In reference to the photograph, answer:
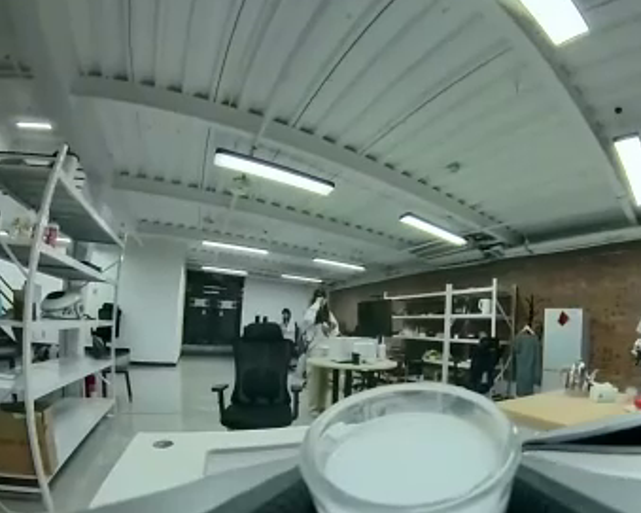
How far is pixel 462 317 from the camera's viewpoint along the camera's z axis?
3009 mm

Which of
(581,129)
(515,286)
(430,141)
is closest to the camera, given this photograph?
(581,129)

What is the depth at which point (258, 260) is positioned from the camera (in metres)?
4.551

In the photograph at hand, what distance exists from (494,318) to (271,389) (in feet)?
7.758

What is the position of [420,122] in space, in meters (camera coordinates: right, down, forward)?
(0.578, -0.873, 1.712)

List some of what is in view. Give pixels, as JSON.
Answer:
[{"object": "white ribbed ceiling", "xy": [188, 31]}]

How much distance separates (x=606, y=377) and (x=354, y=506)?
321.8 centimetres

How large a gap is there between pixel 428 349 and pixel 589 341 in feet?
6.707

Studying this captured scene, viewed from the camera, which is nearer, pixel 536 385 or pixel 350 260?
pixel 536 385

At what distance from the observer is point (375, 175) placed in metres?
2.189

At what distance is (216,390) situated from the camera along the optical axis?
137.5 cm

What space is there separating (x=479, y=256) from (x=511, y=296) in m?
0.667

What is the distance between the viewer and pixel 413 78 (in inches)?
55.54

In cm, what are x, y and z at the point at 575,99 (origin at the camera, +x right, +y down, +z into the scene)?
(115.1, -87.3, 100.6)

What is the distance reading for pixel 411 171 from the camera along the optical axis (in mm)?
2280

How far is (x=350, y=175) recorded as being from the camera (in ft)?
8.140

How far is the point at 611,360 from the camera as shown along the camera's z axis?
162.0 centimetres

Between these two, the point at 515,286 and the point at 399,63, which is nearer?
the point at 399,63
